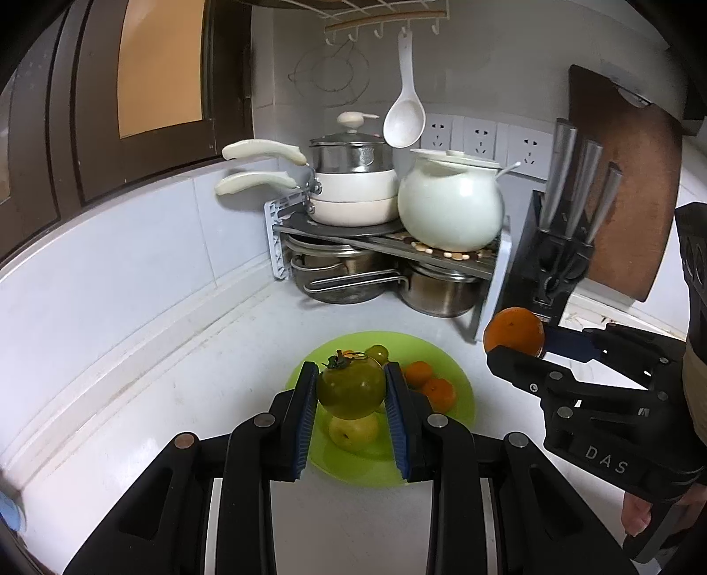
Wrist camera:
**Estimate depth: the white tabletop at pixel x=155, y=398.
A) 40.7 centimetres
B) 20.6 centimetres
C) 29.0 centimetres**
C) 29.0 centimetres

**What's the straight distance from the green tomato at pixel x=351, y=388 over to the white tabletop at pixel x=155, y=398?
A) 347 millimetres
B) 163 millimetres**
A) 347 millimetres

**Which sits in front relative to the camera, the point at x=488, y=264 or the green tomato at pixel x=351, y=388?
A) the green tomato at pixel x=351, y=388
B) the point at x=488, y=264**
A) the green tomato at pixel x=351, y=388

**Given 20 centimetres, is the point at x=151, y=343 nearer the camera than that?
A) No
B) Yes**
A) No

